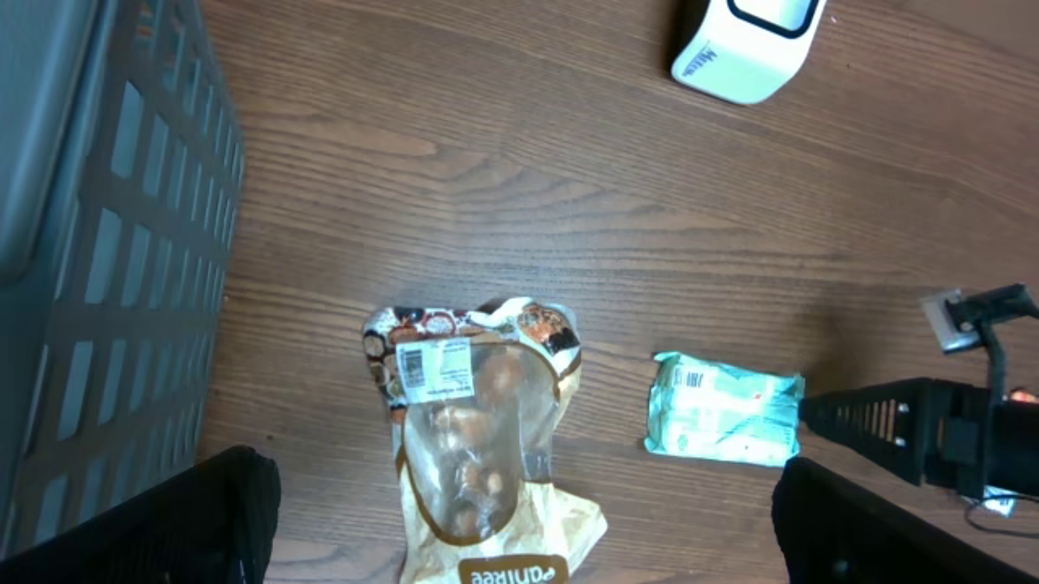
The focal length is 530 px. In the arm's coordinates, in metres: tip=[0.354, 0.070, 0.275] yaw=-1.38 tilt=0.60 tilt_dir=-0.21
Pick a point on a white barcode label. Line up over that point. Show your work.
White barcode label: pixel (434, 362)
Going straight down, the gripper lands at: (417, 380)
Error right in the picture ≈ 0.009 m
Error up in the picture ≈ 0.011 m
Picture right, in the arm's axes = (cos(yaw), sin(yaw)) = (cos(-1.38), sin(-1.38)) = (0.190, -0.982)
Picture up, in the arm's axes = (-sin(yaw), cos(yaw)) = (0.982, 0.190)
Move = error right * picture right + error up * picture up = 0.009 * (0.190, -0.982) + 0.011 * (0.982, 0.190) = (0.013, -0.007) m
Target = tip + move = (0.354, 0.070) + (0.013, -0.007) = (0.367, 0.063) m
Length of the move = sqrt(0.013^2 + (-0.007)^2) = 0.015 m
Lined up before moving (within 0.02 m)? 0.015 < 0.02, so yes
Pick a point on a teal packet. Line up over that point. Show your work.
Teal packet: pixel (723, 407)
Going straight down, the gripper lands at: (417, 380)
Error right in the picture ≈ 0.226 m
Error up in the picture ≈ -0.023 m
Picture right, in the arm's axes = (cos(yaw), sin(yaw)) = (cos(-1.38), sin(-1.38)) = (0.190, -0.982)
Picture up, in the arm's axes = (-sin(yaw), cos(yaw)) = (0.982, 0.190)
Move = error right * picture right + error up * picture up = 0.226 * (0.190, -0.982) + (-0.023) * (0.982, 0.190) = (0.020, -0.226) m
Target = tip + move = (0.354, 0.070) + (0.020, -0.226) = (0.374, -0.156) m
Length of the move = sqrt(0.020^2 + (-0.226)^2) = 0.227 m
Lined up before moving (within 0.02 m)? 0.227 >= 0.02, so no
